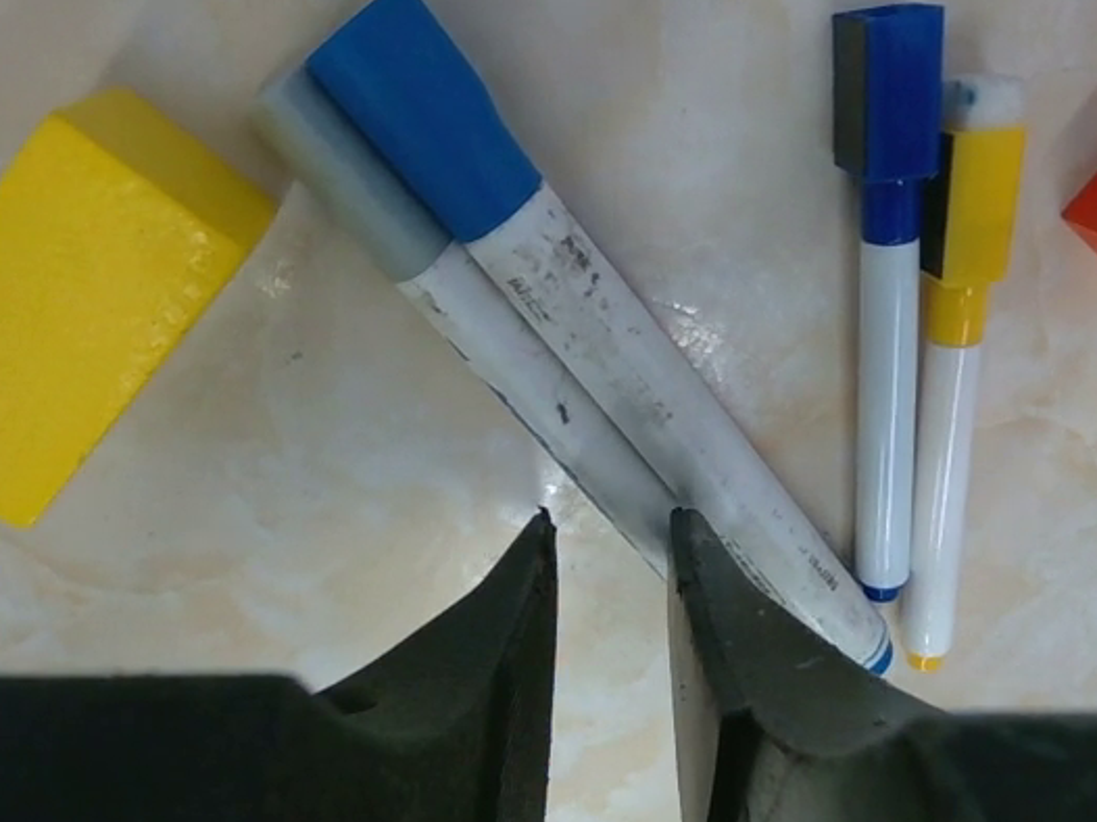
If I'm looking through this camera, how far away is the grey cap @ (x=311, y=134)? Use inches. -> ~4.6 in
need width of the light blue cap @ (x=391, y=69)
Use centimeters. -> ~1.5 cm
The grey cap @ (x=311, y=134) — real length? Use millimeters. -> ~30 mm
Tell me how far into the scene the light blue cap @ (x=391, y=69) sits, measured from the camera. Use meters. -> ~0.111 m
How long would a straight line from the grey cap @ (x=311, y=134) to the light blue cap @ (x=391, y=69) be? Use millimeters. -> ~14 mm
